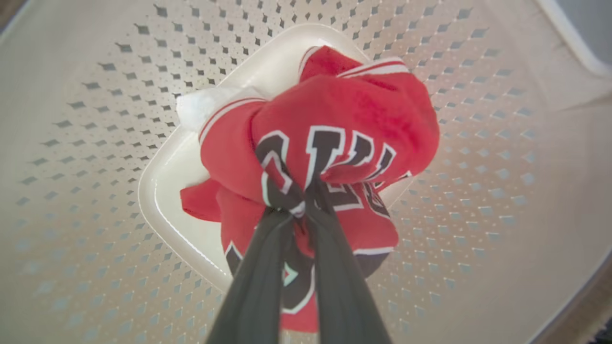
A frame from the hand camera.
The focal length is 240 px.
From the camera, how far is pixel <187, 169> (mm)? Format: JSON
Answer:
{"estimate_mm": 228}
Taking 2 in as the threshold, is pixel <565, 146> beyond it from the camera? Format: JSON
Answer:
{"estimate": true}
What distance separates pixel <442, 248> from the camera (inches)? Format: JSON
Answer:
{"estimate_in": 6.4}
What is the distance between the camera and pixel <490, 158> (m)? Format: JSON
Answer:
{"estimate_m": 0.164}
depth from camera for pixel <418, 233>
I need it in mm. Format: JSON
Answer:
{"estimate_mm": 188}
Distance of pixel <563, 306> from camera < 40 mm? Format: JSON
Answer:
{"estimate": false}
